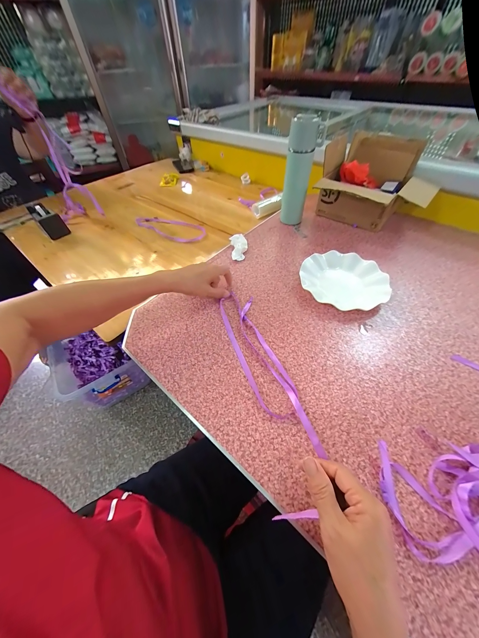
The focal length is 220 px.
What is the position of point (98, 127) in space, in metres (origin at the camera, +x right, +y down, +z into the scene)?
(-1.175, -1.594, 1.801)

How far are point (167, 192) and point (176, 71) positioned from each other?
2.490 feet

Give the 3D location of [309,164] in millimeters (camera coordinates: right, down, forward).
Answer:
(175, -389, 543)

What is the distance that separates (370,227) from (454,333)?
350mm

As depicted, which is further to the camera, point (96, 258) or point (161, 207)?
point (161, 207)

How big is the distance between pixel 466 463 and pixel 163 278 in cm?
50.8

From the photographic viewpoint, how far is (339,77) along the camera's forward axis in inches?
54.44

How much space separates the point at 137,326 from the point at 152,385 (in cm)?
79.5

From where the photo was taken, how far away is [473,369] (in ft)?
1.19

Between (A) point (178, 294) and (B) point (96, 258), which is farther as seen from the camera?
(B) point (96, 258)

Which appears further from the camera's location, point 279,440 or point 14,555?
point 279,440

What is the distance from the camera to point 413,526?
0.817 feet

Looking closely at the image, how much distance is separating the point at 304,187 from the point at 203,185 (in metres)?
0.56

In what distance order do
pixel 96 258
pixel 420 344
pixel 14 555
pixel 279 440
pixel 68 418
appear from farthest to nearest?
pixel 68 418, pixel 96 258, pixel 420 344, pixel 279 440, pixel 14 555

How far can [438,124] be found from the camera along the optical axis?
3.996ft

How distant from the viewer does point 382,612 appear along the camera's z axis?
16.8 cm

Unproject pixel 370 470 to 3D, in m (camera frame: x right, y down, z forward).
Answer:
(0.171, 0.199, 0.283)

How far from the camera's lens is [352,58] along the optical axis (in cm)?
126.2

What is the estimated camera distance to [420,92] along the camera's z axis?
1248 mm

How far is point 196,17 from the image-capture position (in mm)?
1527

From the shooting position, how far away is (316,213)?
26.59 inches

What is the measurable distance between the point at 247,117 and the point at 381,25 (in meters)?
0.79

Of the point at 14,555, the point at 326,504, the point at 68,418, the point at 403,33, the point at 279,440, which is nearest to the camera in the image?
the point at 14,555
